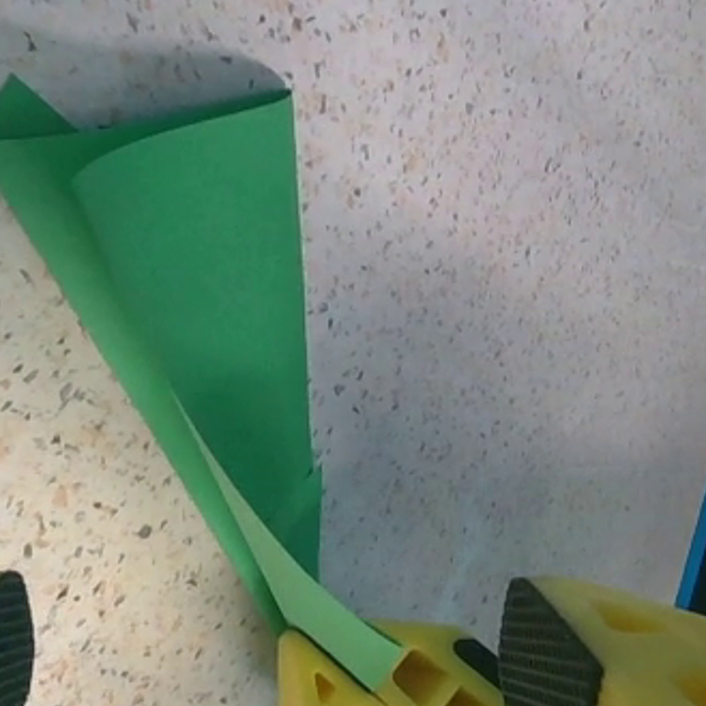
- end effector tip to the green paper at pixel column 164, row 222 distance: 10 centimetres
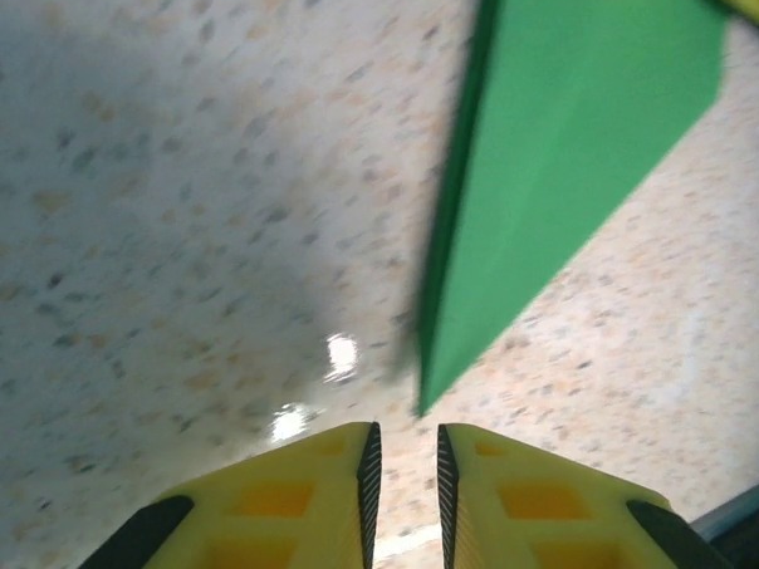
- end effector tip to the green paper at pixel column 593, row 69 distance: 11 centimetres
